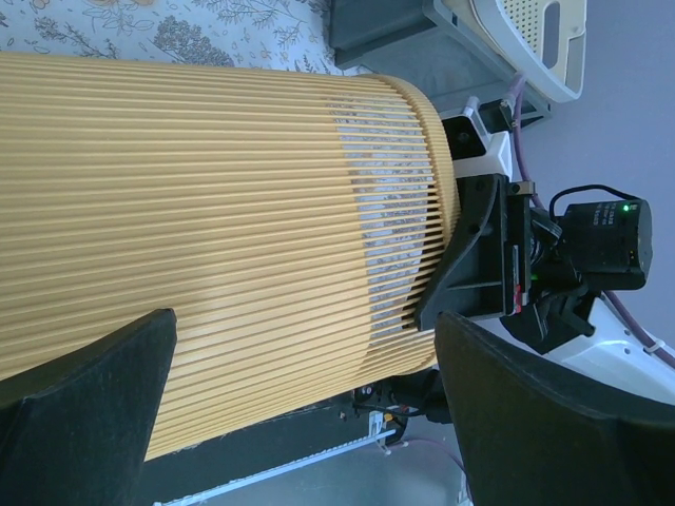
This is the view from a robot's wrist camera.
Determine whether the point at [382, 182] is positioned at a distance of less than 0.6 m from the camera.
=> yes
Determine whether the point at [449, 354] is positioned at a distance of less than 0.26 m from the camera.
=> yes
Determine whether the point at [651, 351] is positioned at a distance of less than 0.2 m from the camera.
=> no
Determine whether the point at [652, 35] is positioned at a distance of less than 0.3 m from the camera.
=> no
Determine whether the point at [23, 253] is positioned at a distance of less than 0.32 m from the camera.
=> yes
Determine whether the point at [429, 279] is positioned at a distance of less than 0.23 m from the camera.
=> no
